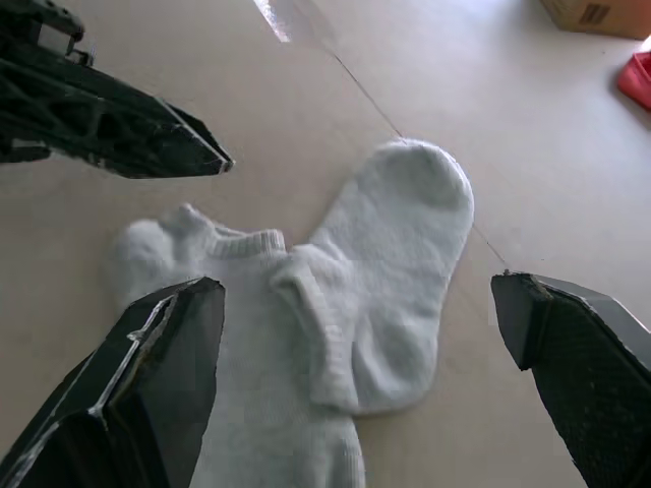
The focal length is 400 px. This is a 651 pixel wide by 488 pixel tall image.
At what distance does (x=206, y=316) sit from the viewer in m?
0.087

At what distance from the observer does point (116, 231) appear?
0.683ft

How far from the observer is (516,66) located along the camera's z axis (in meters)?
0.352

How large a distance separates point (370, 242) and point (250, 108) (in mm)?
138

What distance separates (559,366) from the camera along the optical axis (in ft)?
0.253

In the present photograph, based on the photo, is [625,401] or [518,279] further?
[518,279]

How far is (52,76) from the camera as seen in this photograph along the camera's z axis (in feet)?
0.405

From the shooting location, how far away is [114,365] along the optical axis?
0.203ft

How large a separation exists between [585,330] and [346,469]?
119 millimetres

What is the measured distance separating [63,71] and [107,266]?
3.96 inches

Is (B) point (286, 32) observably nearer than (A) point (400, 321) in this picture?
No

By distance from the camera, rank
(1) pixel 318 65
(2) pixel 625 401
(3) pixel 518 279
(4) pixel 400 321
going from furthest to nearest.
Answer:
(1) pixel 318 65, (4) pixel 400 321, (3) pixel 518 279, (2) pixel 625 401

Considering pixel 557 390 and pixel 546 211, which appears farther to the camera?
pixel 546 211

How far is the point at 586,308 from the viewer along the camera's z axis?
2.77 inches

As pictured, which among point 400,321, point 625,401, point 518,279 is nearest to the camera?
point 625,401

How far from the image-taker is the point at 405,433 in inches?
6.49

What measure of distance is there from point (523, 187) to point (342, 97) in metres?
0.145

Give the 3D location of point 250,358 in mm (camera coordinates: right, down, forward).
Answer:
(-33, 51, 176)

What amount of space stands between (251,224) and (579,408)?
176mm

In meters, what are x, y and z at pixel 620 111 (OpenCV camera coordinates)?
(0.248, -0.111, 0.328)

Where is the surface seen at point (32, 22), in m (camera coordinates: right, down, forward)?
(-0.105, -0.079, 0.139)

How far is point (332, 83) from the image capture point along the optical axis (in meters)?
0.309

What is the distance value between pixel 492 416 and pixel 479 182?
0.146 metres
